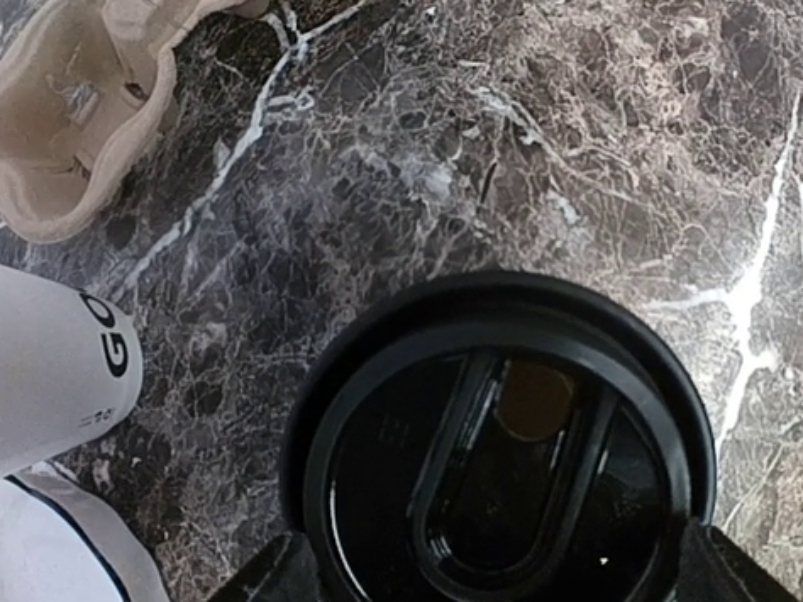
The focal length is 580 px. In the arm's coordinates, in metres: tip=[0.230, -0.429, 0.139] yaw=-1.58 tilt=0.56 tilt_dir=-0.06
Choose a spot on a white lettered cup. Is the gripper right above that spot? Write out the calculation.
White lettered cup: pixel (41, 365)
Spot straight below the gripper: (485, 444)
Error right in the image ~ -0.139 m
Error up in the image ~ 0.029 m
Image right, in the arm's axes = (cos(yaw), sin(yaw)) = (cos(-1.58), sin(-1.58)) = (-0.009, -1.000)
Image up, in the arm's axes = (-sin(yaw), cos(yaw)) = (1.000, -0.009)
Move = error right * image right + error up * image up = -0.139 * (-0.009, -1.000) + 0.029 * (1.000, -0.009) = (0.030, 0.139) m
Target = tip + move = (0.230, -0.429) + (0.030, 0.139) = (0.260, -0.290) m
Distance to move = sqrt(0.030**2 + 0.139**2) = 0.142 m
Lined up (within 0.02 m)? 0.142 >= 0.02, so no
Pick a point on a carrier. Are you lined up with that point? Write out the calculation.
Carrier: pixel (144, 17)
Spot straight below the gripper: (485, 444)
Error right in the image ~ -0.134 m
Error up in the image ~ 0.164 m
Image right, in the arm's axes = (cos(yaw), sin(yaw)) = (cos(-1.58), sin(-1.58)) = (-0.009, -1.000)
Image up, in the arm's axes = (-sin(yaw), cos(yaw)) = (1.000, -0.009)
Move = error right * image right + error up * image up = -0.134 * (-0.009, -1.000) + 0.164 * (1.000, -0.009) = (0.165, 0.133) m
Target = tip + move = (0.230, -0.429) + (0.165, 0.133) = (0.395, -0.296) m
Distance to move = sqrt(0.165**2 + 0.133**2) = 0.212 m
Lined up (within 0.02 m)? 0.212 >= 0.02, so no
